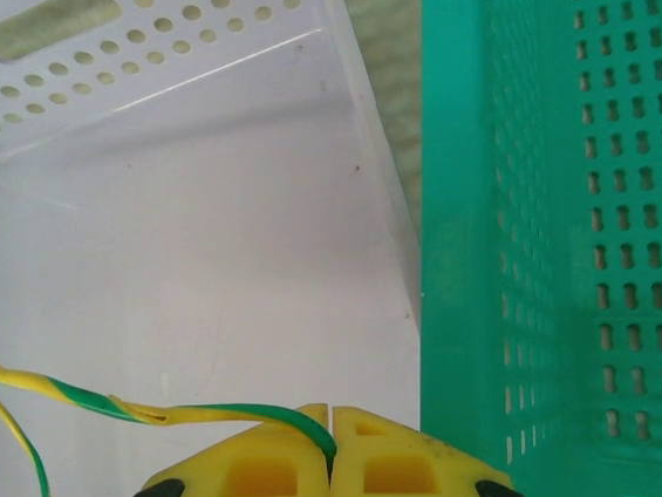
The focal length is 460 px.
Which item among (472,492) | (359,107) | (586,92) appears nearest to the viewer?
(472,492)

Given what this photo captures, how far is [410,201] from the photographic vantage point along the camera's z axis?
0.201 metres

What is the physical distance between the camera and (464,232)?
0.093 metres

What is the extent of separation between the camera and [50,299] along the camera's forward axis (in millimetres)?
239

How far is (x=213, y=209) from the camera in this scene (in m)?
0.228

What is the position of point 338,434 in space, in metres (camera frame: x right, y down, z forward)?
(0.001, 0.031, 0.077)

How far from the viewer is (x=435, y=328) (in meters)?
0.091

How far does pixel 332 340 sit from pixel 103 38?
19.5 cm

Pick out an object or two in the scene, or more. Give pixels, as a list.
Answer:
- yellow-green cable [107, 406]

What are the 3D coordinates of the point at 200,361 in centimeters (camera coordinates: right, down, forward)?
(-6.0, 5.2, 21.0)

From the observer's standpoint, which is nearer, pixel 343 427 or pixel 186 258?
pixel 343 427

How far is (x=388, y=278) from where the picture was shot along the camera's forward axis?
0.197m

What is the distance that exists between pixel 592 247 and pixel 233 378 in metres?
0.156

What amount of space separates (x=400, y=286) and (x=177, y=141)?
0.461 feet

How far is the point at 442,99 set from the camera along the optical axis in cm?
10.0

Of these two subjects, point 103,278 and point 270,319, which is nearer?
point 270,319

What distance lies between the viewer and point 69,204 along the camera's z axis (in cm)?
25.2

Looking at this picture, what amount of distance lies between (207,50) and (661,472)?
272 mm
